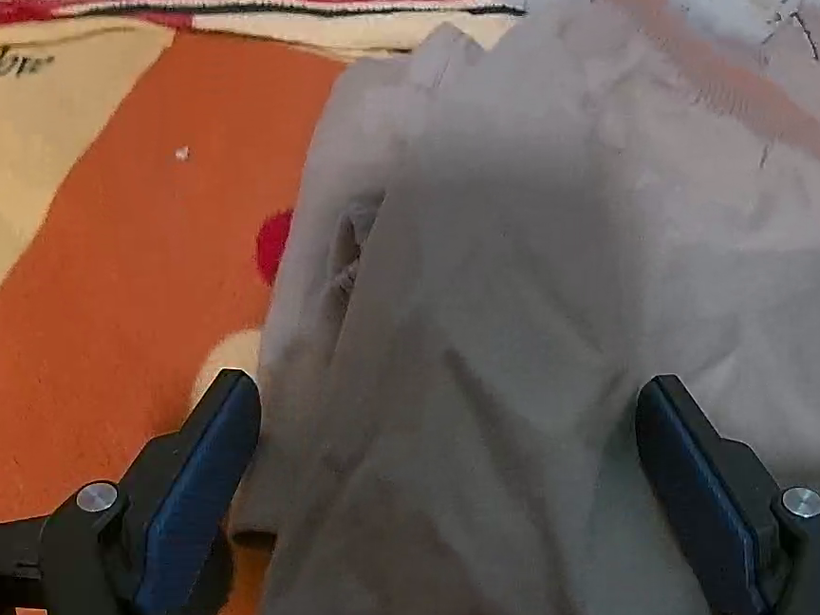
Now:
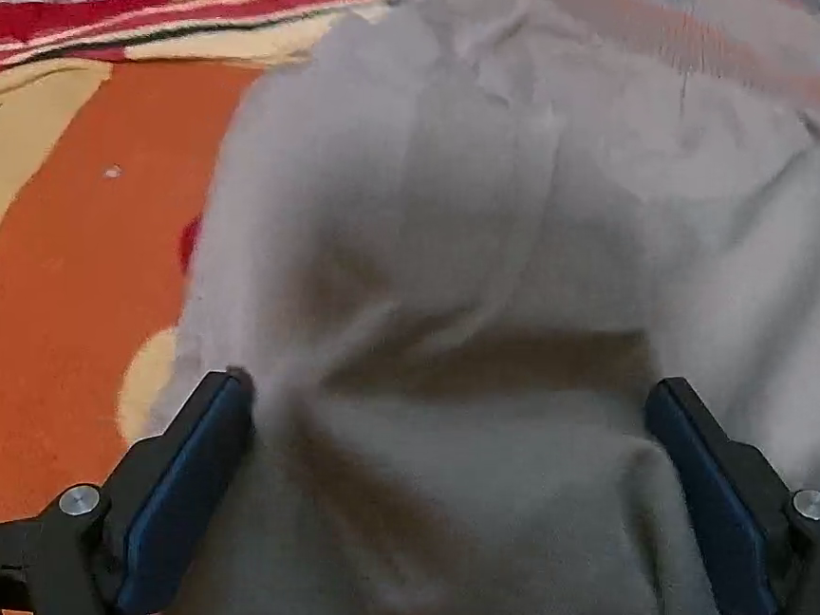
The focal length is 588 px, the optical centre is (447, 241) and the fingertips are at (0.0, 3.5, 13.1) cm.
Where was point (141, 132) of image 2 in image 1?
[210, 111]
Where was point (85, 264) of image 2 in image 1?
[152, 250]
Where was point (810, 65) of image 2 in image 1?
out of view
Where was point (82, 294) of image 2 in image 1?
[148, 282]
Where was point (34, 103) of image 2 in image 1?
[90, 61]
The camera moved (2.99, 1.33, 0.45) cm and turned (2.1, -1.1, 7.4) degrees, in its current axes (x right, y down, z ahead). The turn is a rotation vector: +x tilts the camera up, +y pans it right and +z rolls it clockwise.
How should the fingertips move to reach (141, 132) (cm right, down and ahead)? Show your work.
Match in image 1: (210, 111)
Lens distortion: too large to triangulate
Estimated depth ≈ 21.4 cm
Right of the camera ≈ -12.5 cm
Down from the camera ≈ -4.4 cm
Offset = (right, down, depth) - fingertips = (-12.5, -4.4, 21.4) - (0.0, 3.5, 13.1) = (-12.5, -7.9, 8.3) cm
Between the fingers? no
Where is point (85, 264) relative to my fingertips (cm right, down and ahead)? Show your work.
Match in image 1: (152, 250)
Lens distortion: too large to triangulate
Estimated depth ≈ 16.8 cm
Right of the camera ≈ -12.0 cm
Down from the camera ≈ 0.8 cm
Offset = (right, down, depth) - fingertips = (-12.0, 0.8, 16.8) - (0.0, 3.5, 13.1) = (-12.0, -2.7, 3.7) cm
Between the fingers? no
